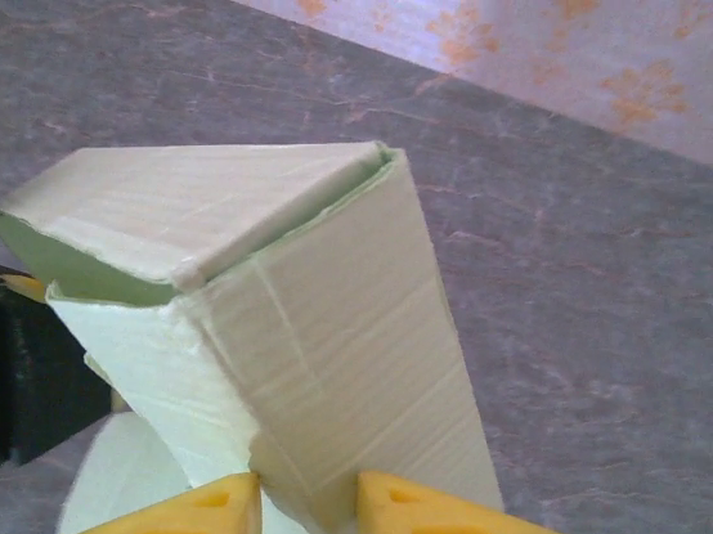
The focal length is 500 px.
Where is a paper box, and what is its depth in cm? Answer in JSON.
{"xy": [251, 290], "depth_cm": 7.3}
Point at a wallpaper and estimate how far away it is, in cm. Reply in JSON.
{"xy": [617, 64], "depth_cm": 36.0}
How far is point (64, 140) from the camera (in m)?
0.418
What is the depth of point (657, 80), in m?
0.355
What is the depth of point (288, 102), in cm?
42.8
